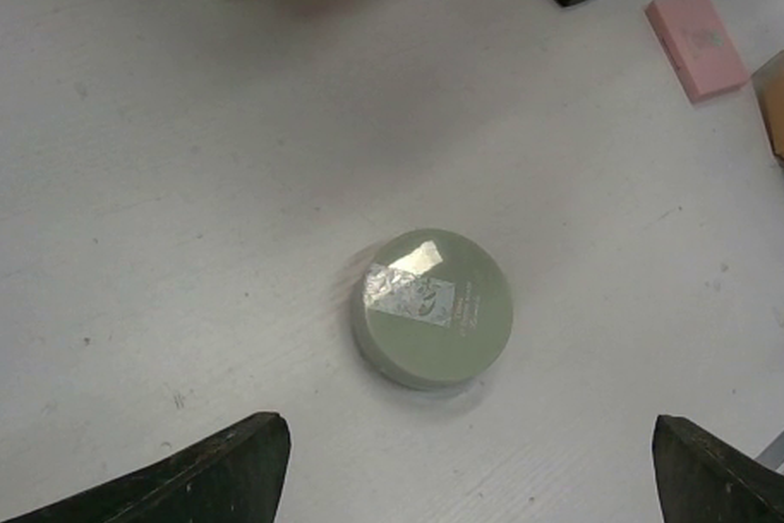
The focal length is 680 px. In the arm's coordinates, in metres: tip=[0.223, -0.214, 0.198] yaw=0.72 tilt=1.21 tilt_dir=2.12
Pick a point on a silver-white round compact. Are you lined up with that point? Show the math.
Silver-white round compact: pixel (433, 307)
Spot straight below the gripper: (322, 496)
Error right in the image: about 0.040 m
Error up in the image: about 0.087 m
Image right, in the arm's axes = (cos(yaw), sin(yaw)) = (cos(0.72), sin(0.72)) = (0.752, 0.659)
Image up, in the arm's axes = (-sin(yaw), cos(yaw)) = (-0.659, 0.752)
Move = error right * image right + error up * image up = 0.040 * (0.752, 0.659) + 0.087 * (-0.659, 0.752) = (-0.027, 0.092) m
New position = tip + move = (0.223, -0.214) + (-0.027, 0.092) = (0.196, -0.122) m
Length of the move = sqrt((-0.027)^2 + 0.092^2) = 0.096 m
Lined up (within 0.02 m)? 0.096 >= 0.02, so no
